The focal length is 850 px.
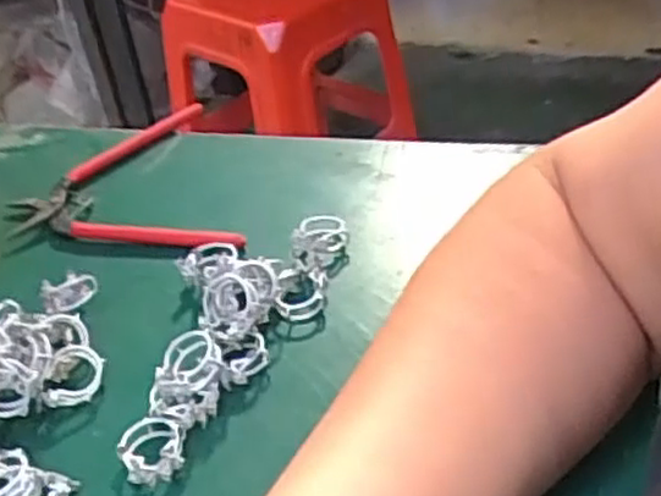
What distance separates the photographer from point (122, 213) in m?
0.492

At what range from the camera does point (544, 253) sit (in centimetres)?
29.7

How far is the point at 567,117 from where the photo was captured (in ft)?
6.523

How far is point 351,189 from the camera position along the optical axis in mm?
477

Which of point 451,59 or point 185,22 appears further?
point 451,59

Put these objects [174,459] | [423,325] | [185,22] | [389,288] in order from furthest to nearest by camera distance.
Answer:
[185,22] > [389,288] > [174,459] > [423,325]

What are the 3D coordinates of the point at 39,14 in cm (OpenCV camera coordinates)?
(-62.8, -50.5, 185.5)

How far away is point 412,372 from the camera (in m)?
0.271

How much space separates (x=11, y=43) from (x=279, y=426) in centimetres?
160.4

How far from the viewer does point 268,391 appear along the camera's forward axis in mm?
374

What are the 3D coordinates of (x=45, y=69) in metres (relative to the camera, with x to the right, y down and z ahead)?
(-0.585, -0.368, 1.766)

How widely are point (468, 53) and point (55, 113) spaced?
0.994m

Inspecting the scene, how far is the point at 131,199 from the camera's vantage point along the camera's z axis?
50.1 cm

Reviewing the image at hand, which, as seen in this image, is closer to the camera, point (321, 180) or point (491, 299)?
point (491, 299)

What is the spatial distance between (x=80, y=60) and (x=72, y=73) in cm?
5.5

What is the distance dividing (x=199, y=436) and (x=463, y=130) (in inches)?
64.61

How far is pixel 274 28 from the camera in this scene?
50.02 inches

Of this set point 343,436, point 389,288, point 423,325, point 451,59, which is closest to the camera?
point 343,436

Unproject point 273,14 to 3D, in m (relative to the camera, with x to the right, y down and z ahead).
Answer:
(-0.091, -0.371, 1.351)

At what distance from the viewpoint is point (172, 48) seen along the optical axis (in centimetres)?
139.0

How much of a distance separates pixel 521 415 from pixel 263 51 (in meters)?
1.081

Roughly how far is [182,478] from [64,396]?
0.071 meters
